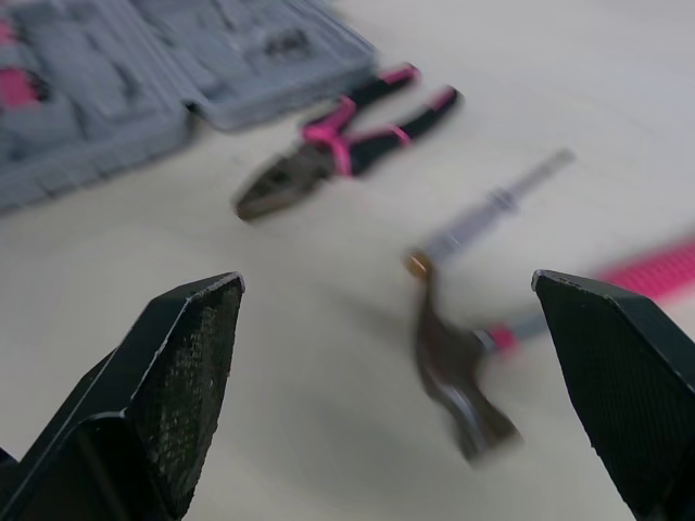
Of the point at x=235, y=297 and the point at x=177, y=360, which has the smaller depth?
The point at x=177, y=360
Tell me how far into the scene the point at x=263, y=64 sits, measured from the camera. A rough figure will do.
About 29 centimeters
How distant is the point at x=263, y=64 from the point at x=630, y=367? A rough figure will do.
About 29 centimeters
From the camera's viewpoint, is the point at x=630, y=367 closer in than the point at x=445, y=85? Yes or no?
Yes
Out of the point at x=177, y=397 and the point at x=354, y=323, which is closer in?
The point at x=177, y=397
